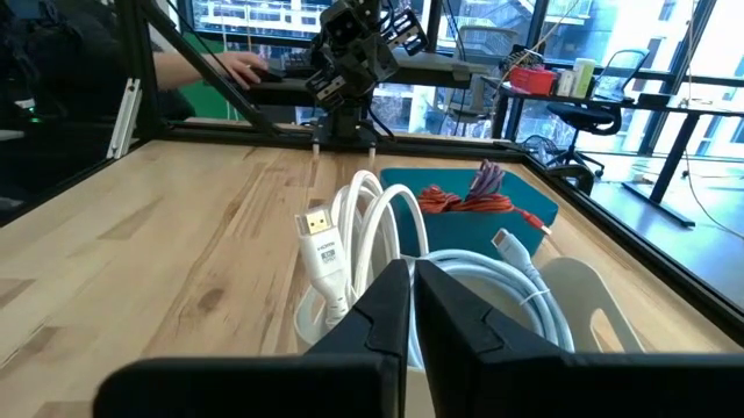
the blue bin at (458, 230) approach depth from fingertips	25.0 centimeters
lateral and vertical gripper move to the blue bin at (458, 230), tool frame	right 6.8 centimeters and down 9.6 centimeters
